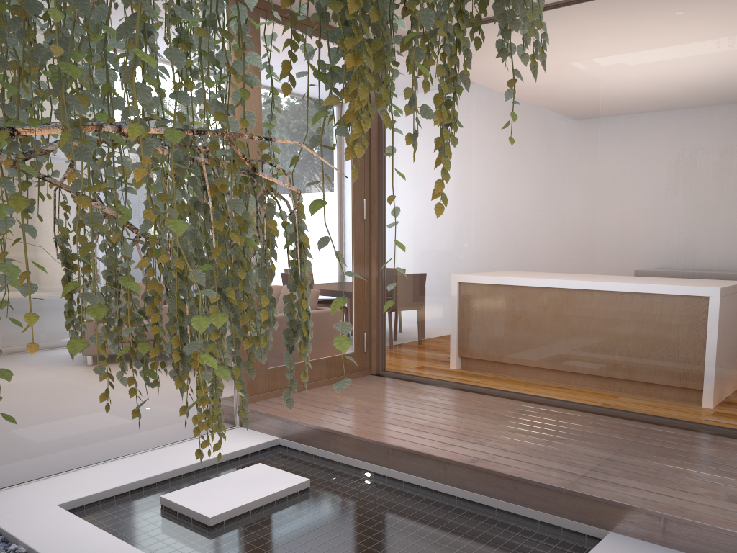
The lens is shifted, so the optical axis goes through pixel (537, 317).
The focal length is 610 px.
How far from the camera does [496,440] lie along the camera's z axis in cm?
317

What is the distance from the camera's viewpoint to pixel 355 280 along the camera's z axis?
4.47 metres

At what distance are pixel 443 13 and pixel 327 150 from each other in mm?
3591

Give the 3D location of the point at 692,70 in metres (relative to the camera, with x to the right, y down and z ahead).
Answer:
(0.80, -1.33, 3.25)

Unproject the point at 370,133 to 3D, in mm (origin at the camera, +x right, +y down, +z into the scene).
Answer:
(-1265, -1350, 4446)

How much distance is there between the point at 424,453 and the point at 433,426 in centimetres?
42

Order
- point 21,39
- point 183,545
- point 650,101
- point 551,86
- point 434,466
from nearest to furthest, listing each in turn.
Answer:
1. point 21,39
2. point 183,545
3. point 434,466
4. point 650,101
5. point 551,86

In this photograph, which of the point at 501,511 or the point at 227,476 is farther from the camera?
the point at 227,476

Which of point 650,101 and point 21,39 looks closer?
point 21,39

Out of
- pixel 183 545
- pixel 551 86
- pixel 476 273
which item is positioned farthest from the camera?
pixel 476 273

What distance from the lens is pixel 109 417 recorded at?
3.16m

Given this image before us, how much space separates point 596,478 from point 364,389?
83.8 inches

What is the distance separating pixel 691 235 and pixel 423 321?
2.06 meters

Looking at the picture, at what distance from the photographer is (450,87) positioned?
3.33ft

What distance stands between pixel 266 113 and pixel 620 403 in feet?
9.34

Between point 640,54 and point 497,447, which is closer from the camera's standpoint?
point 497,447

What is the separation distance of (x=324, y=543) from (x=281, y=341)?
1.92 metres

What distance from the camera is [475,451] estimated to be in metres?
2.99

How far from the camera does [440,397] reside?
4031 mm

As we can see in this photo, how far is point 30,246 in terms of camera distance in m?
2.81

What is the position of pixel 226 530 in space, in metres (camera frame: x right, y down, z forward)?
(-1.30, 0.90, 2.55)

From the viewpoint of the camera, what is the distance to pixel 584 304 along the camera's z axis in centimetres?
372

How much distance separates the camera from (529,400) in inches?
160
